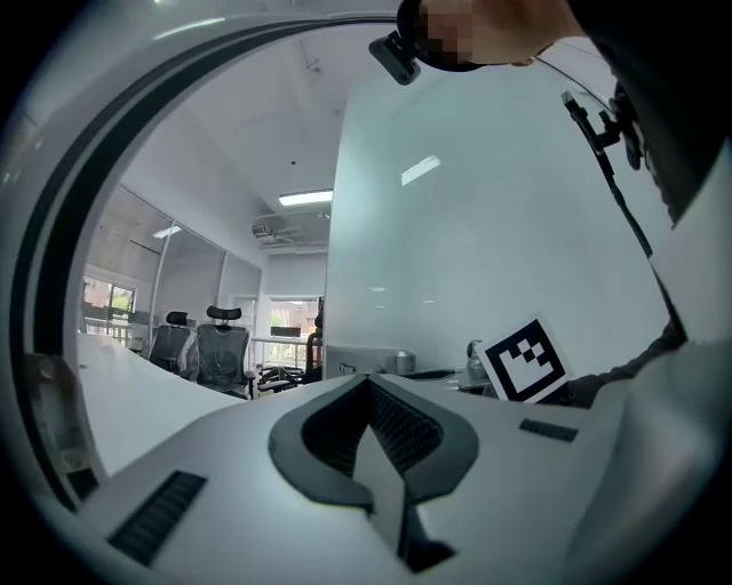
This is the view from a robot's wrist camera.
**what depth is pixel x=305, y=195 at
A: 5.3 ft
B: 10.8 ft
C: 7.6 ft
D: 15.5 ft**
C: 7.6 ft

**what depth is pixel x=287, y=241 at
A: 13.4 ft
B: 23.6 ft**
A: 13.4 ft

**what depth is pixel x=299, y=248 at
A: 23.8 ft
B: 13.2 ft
C: 43.0 ft**
B: 13.2 ft

**what depth is pixel x=279, y=221 at
A: 7.1 ft
B: 26.1 ft
C: 13.6 ft**
C: 13.6 ft

